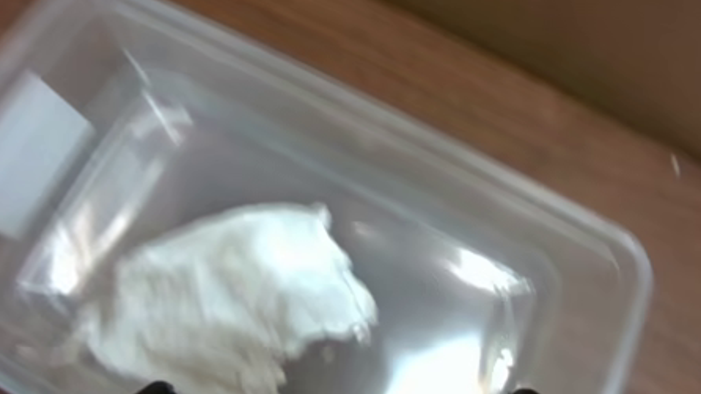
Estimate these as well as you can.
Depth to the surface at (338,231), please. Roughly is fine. 33 cm
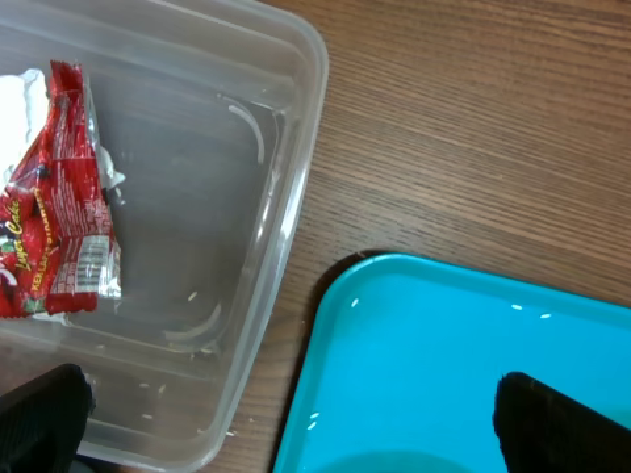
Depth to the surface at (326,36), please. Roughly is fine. 26 cm
